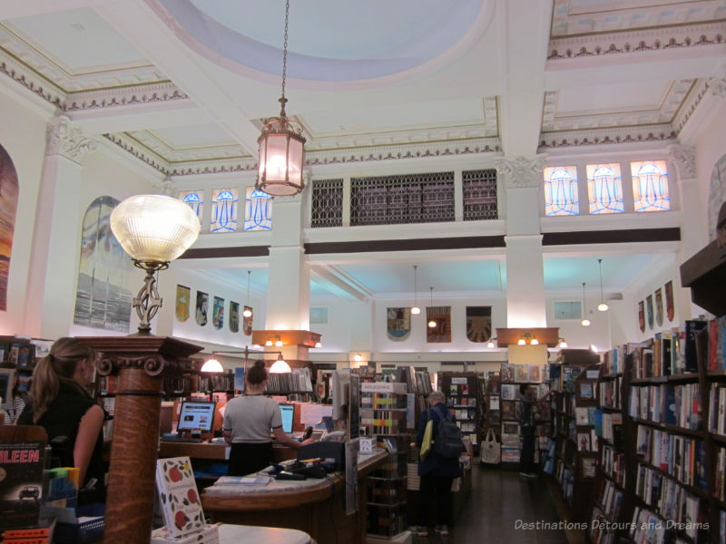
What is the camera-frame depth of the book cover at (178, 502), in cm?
228.5
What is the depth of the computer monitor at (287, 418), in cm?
701.2
